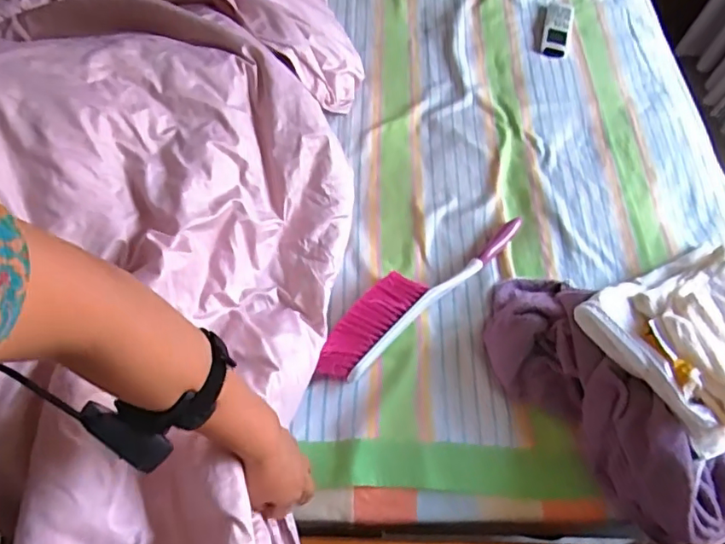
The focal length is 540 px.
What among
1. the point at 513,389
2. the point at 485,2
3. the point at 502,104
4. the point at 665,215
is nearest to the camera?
the point at 513,389

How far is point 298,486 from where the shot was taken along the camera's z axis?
54.9cm

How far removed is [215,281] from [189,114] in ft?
0.665

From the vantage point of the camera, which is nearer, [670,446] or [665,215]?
[670,446]

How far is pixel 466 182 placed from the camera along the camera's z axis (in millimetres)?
901

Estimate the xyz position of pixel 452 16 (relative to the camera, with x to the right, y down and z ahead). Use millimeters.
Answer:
(187, -530, 1117)

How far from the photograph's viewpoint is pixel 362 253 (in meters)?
0.810

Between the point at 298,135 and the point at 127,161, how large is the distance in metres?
0.208

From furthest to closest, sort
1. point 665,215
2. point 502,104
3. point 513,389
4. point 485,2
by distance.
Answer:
point 485,2 > point 502,104 > point 665,215 > point 513,389

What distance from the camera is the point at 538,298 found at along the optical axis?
710 millimetres

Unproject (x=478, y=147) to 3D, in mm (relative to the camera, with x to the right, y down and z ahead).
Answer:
(199, -214, 930)

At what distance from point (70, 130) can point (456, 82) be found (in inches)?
27.20

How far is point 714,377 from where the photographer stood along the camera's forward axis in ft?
1.955

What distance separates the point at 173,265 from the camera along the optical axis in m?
0.574

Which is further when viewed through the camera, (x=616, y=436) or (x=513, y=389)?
(x=513, y=389)

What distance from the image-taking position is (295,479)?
0.535 metres

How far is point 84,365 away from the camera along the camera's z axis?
35.0 centimetres

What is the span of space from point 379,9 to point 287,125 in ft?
2.053

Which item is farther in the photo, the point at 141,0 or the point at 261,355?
the point at 141,0

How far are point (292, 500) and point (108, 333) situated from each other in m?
0.304

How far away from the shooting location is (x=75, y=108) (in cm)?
59.1

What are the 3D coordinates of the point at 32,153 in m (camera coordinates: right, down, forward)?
(-0.342, -0.123, 0.559)

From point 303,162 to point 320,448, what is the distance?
36.1 centimetres
